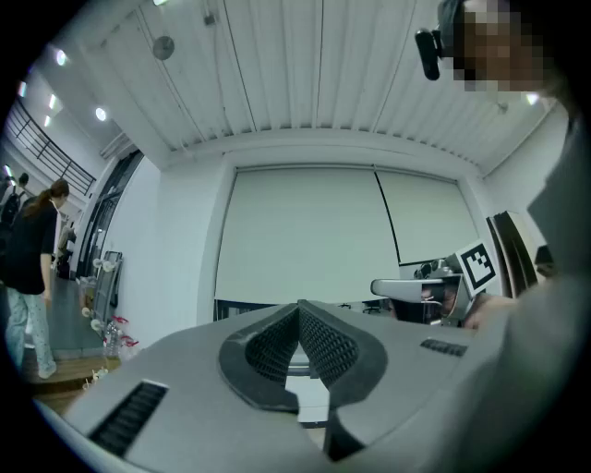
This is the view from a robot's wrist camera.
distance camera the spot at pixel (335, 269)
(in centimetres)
106.2 cm from the camera.
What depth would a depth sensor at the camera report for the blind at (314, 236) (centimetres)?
Depth: 116.2 cm.
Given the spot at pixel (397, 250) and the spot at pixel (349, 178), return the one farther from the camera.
I'd go with the spot at pixel (349, 178).
